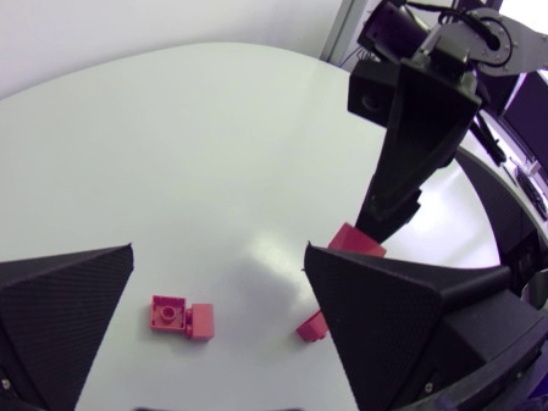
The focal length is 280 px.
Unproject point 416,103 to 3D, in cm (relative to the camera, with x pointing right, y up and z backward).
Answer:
(8.1, 5.2, -13.0)

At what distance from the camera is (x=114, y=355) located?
0.198m

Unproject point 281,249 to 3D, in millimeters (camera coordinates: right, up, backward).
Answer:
(10, -53, -334)

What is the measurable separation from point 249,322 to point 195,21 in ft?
2.265

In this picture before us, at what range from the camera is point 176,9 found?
0.506 m

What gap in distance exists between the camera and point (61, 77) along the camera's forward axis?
38.9cm

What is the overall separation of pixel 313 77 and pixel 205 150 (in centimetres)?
44.3

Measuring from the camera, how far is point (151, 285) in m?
0.253

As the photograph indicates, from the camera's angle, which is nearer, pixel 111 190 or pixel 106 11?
pixel 111 190

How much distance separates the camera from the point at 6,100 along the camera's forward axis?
306 mm

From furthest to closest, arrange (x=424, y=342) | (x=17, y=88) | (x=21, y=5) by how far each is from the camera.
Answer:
(x=17, y=88) → (x=21, y=5) → (x=424, y=342)

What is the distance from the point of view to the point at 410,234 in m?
0.432

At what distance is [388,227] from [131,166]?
312 millimetres

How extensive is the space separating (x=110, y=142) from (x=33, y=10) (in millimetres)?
314

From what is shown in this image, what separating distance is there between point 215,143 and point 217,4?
474 mm

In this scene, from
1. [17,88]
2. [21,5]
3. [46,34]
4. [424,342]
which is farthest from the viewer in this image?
[17,88]

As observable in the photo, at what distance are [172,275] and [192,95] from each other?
0.341m

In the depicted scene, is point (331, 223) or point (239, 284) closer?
point (239, 284)

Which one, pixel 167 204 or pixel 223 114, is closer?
pixel 167 204

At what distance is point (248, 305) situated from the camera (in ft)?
0.916

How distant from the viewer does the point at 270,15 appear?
768mm

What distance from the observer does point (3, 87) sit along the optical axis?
29.7 cm

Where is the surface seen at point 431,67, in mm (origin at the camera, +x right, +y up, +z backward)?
(87, 67, -116)
